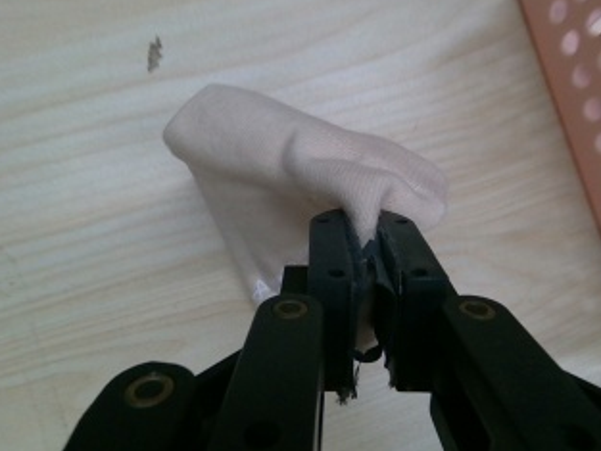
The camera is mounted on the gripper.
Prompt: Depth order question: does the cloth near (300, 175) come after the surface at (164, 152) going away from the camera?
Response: no

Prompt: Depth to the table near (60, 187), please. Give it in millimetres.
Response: 179 mm

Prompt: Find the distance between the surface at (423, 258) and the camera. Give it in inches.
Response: 3.4 in

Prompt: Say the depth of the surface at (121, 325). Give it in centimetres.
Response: 17.4 cm

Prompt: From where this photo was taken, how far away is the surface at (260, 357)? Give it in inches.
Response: 2.4 in

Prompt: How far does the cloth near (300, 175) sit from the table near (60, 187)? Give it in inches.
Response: 4.4 in

